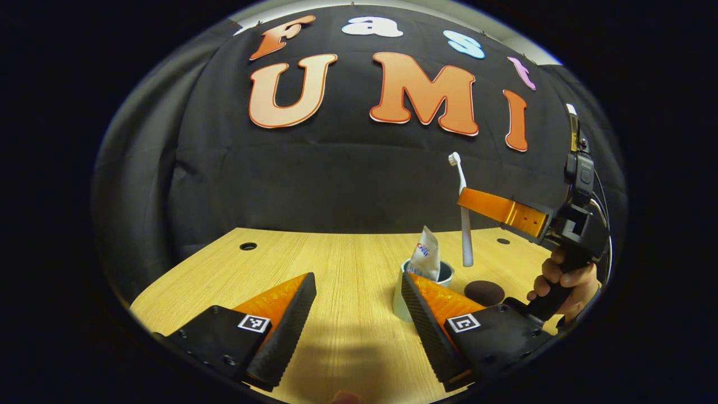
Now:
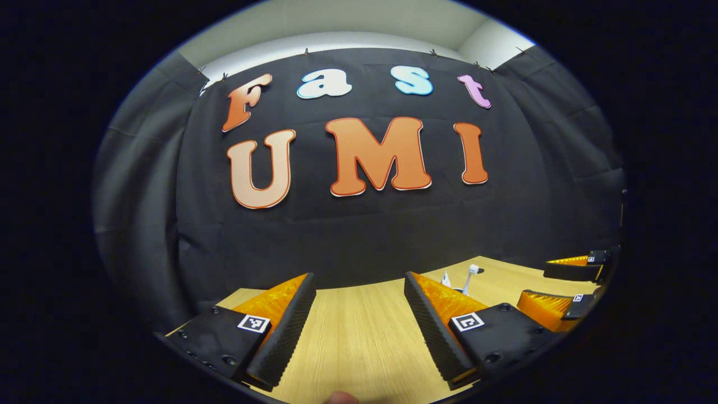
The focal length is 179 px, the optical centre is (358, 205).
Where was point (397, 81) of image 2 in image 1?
[450, 40]
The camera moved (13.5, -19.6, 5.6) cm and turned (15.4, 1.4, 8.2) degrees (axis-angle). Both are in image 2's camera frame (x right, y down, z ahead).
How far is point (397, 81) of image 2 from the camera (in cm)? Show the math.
Same point in image 1: (450, 40)
Lens distortion: too large to triangulate
Depth by eye ≈ 52.2 cm
